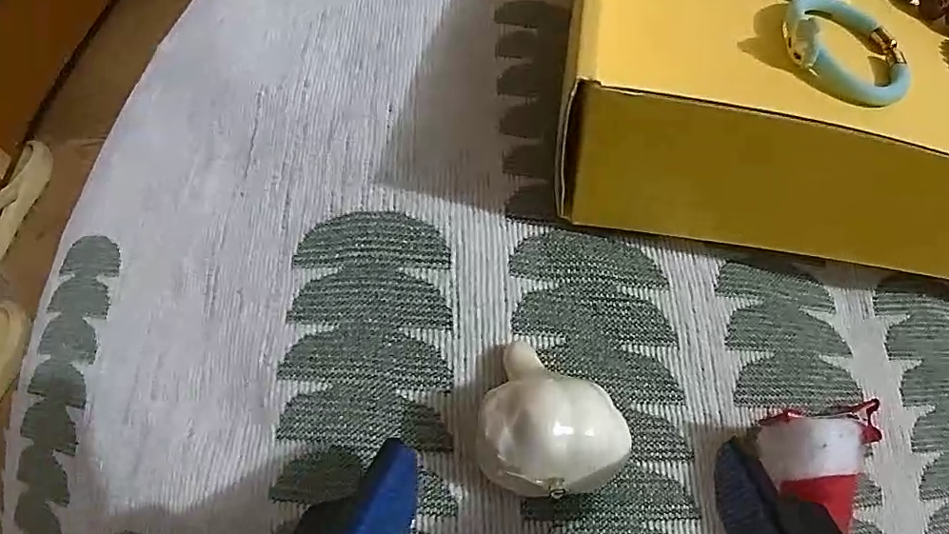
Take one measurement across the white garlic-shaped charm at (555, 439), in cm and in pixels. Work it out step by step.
Physical size ≈ 3.4 cm
Edges: (482, 397), (615, 474)
Apparent size = √((615 − 482)² + (474 − 397)²) = 154 px
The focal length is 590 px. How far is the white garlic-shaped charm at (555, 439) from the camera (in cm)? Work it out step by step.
Distance = focal length × physical size ÷ apparent size = 590 × 3.4 ÷ 154 = 13.0 cm
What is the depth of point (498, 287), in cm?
15.9
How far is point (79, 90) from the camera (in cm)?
66.7
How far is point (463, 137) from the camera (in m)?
0.18
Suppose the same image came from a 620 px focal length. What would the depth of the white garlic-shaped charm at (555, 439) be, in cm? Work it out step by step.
Distance = focal length × physical size ÷ apparent size = 620 × 3.4 ÷ 154 = 13.7 cm
